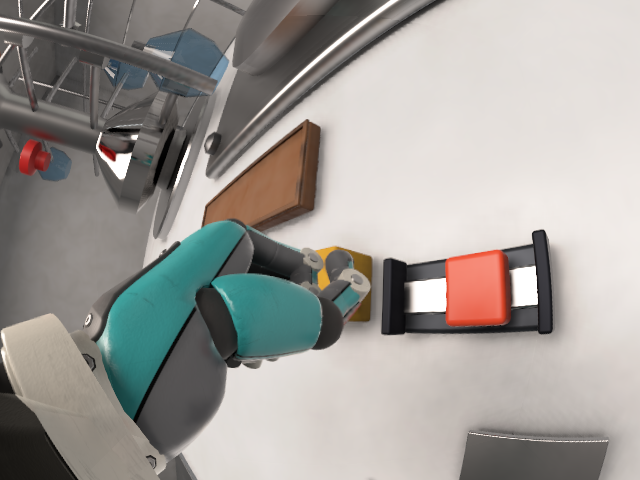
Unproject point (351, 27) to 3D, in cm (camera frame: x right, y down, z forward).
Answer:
(4.0, -27.0, 29.2)

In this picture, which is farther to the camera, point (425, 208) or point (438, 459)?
point (425, 208)

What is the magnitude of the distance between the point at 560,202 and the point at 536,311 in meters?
0.07

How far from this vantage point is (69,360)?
0.03 meters

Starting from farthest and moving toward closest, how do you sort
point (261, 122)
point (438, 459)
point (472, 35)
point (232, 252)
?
point (261, 122), point (472, 35), point (438, 459), point (232, 252)

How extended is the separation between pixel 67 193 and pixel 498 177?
526.5cm

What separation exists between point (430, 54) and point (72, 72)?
6171 millimetres

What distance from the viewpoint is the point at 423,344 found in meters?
0.18

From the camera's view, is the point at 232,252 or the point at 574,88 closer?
the point at 232,252

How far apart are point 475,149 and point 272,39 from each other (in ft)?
1.39

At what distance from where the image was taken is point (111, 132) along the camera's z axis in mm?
1018

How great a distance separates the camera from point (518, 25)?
151mm

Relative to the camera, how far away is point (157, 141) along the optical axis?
104.0cm

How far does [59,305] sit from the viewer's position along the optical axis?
298.0 cm

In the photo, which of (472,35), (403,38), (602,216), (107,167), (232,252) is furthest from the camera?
(107,167)

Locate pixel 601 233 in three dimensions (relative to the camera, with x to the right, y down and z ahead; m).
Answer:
(0.154, -0.004, 0.102)

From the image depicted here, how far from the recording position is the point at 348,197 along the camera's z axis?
278 mm

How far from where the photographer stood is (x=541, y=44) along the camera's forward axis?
136 mm

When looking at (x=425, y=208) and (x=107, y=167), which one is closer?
(x=425, y=208)

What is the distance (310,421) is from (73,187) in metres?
5.17

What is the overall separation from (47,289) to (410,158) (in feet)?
16.54

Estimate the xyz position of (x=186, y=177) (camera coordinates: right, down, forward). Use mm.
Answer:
(-553, -259, 1079)

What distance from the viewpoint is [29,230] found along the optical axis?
2.78m
